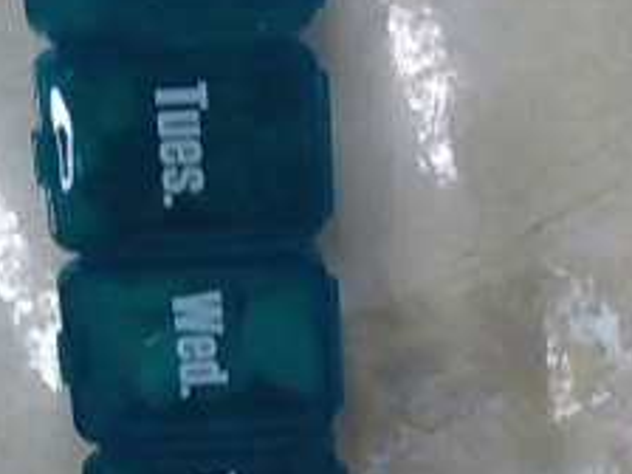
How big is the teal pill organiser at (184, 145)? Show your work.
Real span ≈ 4.0 cm
Opposite edges: (37, 155), (327, 143)
Apparent span = √((327 - 37)² + (155 - 143)²) = 290 px
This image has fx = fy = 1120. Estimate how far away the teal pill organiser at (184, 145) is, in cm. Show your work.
Distance = focal length × real span / apparent span = 1120 × 4.0 / 290 = 15.4 cm
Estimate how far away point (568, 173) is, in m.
0.180
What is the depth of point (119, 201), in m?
0.154
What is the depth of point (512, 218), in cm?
18.1
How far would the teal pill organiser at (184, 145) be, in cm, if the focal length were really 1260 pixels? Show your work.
Distance = focal length × real span / apparent span = 1260 × 4.0 / 290 = 17.4 cm
